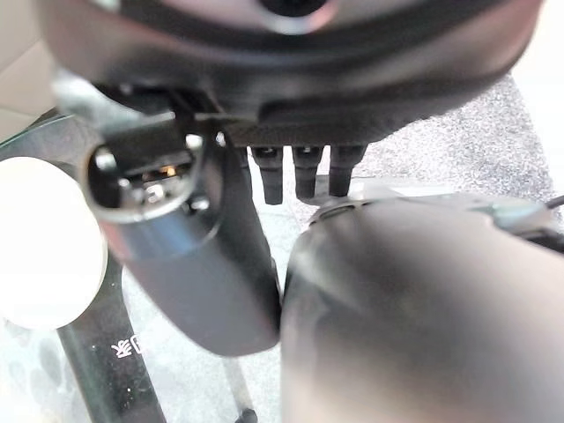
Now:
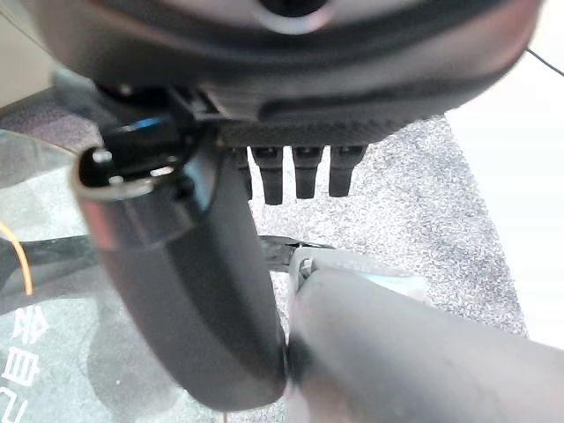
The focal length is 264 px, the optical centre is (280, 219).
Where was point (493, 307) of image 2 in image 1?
hidden
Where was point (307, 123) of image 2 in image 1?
on the gripper
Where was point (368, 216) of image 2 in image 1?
[411, 145]
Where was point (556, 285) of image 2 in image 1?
out of view
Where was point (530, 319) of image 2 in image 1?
out of view
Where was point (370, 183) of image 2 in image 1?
hidden
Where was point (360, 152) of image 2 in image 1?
on the gripper
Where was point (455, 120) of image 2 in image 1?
hidden
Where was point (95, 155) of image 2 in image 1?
on the gripper
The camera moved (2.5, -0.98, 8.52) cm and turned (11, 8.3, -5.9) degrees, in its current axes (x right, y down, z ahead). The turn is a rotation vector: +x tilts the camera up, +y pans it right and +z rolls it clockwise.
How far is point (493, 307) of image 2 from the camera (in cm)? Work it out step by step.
Same point in image 1: hidden, so can't triangulate
Estimated depth ≈ 43.9 cm
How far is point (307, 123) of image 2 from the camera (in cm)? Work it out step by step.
Same point in image 1: it moves with the camera, so can't triangulate
Estimated depth ≈ 6.3 cm
